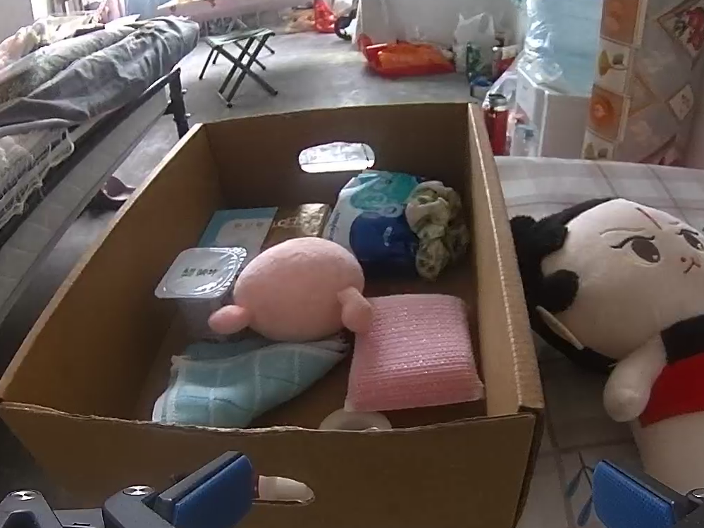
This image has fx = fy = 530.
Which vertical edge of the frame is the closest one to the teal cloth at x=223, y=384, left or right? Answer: Left
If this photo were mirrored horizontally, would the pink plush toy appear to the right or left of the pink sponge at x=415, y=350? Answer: Right
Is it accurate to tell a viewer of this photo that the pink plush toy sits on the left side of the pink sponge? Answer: Yes
